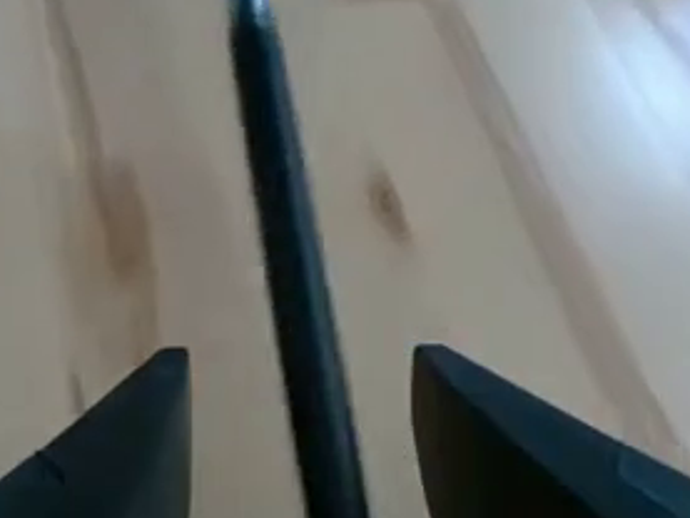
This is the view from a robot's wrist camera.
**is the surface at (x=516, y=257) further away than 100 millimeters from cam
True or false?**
true

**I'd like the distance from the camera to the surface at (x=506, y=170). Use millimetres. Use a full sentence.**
By my estimate, the surface at (x=506, y=170) is 224 millimeters from the camera.

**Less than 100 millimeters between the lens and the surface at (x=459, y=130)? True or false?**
false

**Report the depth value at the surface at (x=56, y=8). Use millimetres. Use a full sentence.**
From the lens, the surface at (x=56, y=8) is about 210 millimeters away.

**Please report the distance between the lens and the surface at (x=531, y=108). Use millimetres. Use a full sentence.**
Along the camera's viewing axis, the surface at (x=531, y=108) is 237 millimeters out.

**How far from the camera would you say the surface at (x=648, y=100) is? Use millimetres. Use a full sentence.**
The estimated depth of the surface at (x=648, y=100) from the camera is 250 millimeters.

